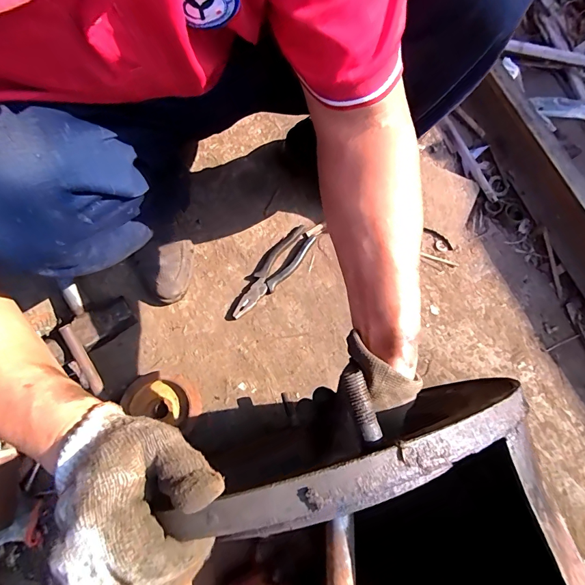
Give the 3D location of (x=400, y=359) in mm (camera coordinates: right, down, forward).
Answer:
(90, 55, 316)

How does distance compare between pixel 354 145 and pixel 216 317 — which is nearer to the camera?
pixel 354 145

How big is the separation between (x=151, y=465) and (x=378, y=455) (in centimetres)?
14.1

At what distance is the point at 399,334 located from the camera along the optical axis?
0.32 metres

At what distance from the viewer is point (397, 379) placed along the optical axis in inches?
12.18

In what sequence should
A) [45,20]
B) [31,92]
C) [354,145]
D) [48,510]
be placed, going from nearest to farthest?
1. [45,20]
2. [31,92]
3. [354,145]
4. [48,510]

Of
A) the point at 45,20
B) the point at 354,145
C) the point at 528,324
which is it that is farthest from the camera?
the point at 528,324

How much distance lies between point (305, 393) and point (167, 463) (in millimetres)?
406

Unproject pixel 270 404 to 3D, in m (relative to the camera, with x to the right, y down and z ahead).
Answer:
(-0.036, 0.180, 0.611)

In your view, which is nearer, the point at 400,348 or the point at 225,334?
the point at 400,348

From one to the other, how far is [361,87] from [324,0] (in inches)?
2.72

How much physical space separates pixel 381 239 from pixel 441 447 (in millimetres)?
179

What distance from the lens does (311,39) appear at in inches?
10.63

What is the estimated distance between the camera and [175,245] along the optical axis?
63.8 centimetres

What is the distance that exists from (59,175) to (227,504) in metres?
0.24

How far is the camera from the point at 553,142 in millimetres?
669

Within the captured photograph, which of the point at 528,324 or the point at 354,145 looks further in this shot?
the point at 528,324

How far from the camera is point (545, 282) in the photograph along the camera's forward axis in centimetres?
69.1

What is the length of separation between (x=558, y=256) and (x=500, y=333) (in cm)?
18.1

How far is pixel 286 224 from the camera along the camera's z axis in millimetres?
703

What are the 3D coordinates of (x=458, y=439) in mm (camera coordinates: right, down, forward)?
(99, 87, 226)

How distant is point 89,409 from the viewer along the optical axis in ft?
0.93

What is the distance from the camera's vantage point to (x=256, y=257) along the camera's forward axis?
69.1 centimetres
